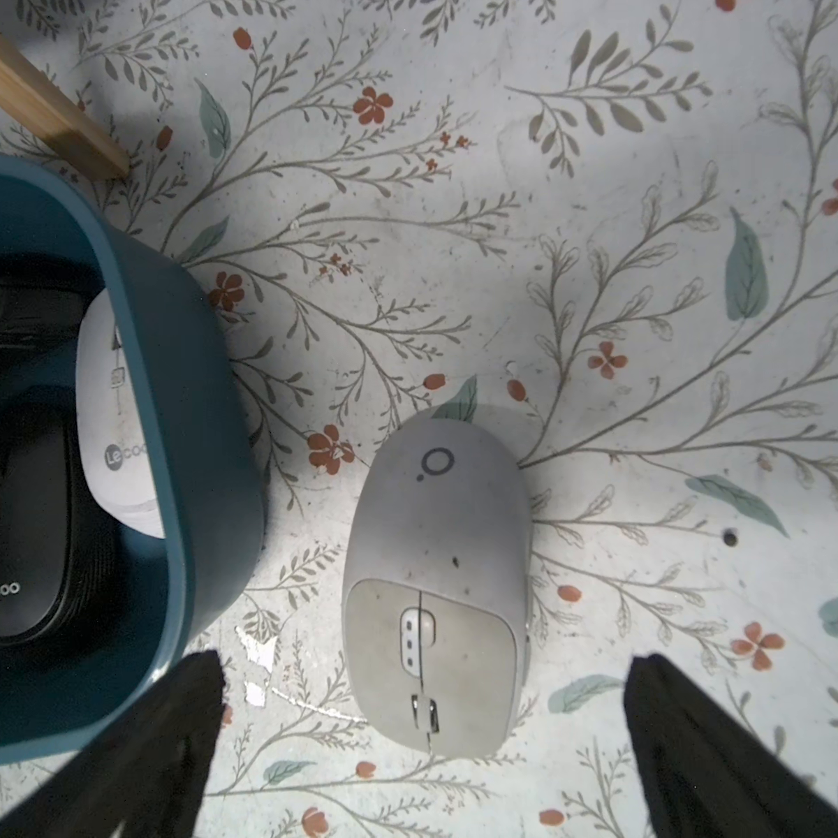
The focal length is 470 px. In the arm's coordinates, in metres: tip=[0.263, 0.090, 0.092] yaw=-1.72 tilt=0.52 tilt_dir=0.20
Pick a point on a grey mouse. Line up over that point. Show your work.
Grey mouse: at (435, 579)
Going straight down, the gripper lands at: (462, 597)
Offset right in the image ≈ -0.009 m
Offset up in the image ≈ 0.005 m
Image right, in the arm's axes = (cos(yaw), sin(yaw)) = (cos(-1.72), sin(-1.72)) = (-0.149, -0.989)
Image up, in the arm's axes = (-sin(yaw), cos(yaw)) = (0.989, -0.149)
Move = offset right × image right + offset up × image up = -0.009 × (-0.149, -0.989) + 0.005 × (0.989, -0.149) = (0.006, 0.008) m
Target = tip + move = (0.263, 0.090) + (0.006, 0.008) = (0.269, 0.098) m
Length of the move = √(0.006² + 0.008²) = 0.010 m
Lined up already (within 0.02 m)? 0.010 < 0.02, so yes
